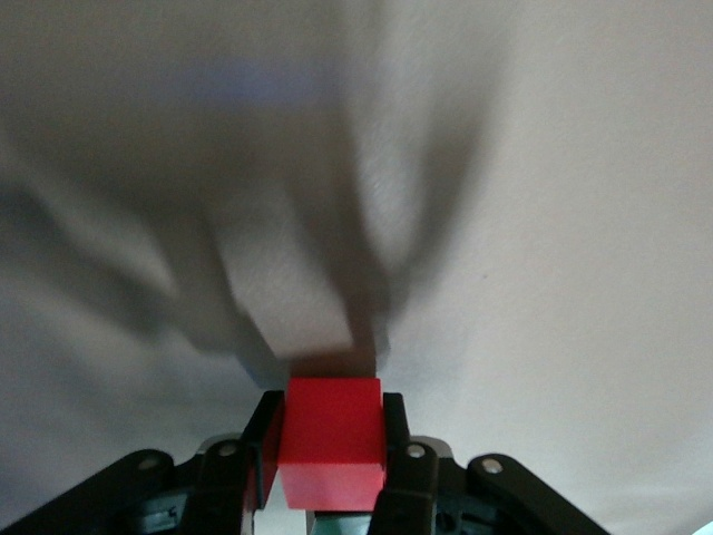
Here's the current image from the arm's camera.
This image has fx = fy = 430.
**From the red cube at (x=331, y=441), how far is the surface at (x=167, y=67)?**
It's about 11.5 centimetres.

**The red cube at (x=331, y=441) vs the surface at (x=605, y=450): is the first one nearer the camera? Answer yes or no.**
yes

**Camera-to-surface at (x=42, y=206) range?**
Estimated at 10.6 centimetres.

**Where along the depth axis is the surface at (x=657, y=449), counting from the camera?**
The camera is 25.8 centimetres from the surface at (x=657, y=449).

